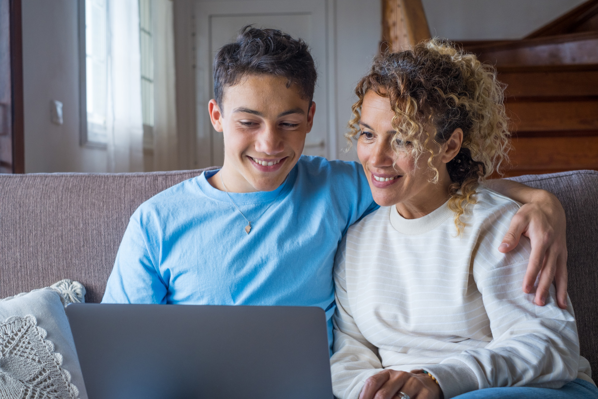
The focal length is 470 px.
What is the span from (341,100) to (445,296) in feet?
11.1

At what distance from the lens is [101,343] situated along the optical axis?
2.26 feet

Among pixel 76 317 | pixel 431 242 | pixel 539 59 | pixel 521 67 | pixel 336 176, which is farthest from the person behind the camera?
pixel 539 59

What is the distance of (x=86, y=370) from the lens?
709 mm

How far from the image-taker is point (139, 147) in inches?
122

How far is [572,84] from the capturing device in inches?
102

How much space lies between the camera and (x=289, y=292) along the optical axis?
3.57 feet

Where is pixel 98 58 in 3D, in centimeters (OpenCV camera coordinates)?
(-123, -87, 291)

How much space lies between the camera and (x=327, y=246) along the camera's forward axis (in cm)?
113

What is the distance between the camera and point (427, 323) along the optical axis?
0.98 metres

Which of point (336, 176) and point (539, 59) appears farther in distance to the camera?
point (539, 59)

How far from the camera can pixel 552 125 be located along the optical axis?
252 centimetres

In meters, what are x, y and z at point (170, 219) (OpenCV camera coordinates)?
(-0.31, 0.05, 1.13)

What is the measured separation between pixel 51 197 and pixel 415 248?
3.23 feet

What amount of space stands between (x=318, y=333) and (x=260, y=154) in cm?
52

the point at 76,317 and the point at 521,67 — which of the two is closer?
the point at 76,317

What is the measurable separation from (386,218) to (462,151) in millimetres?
237

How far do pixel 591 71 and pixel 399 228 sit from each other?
217cm

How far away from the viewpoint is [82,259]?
4.22 feet

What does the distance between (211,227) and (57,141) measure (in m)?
1.77

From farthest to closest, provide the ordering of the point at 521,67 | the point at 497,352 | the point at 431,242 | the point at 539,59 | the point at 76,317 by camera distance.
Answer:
the point at 539,59, the point at 521,67, the point at 431,242, the point at 497,352, the point at 76,317

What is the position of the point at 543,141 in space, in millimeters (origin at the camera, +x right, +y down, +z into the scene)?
(1286, -302, 2492)

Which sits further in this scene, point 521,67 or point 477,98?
point 521,67
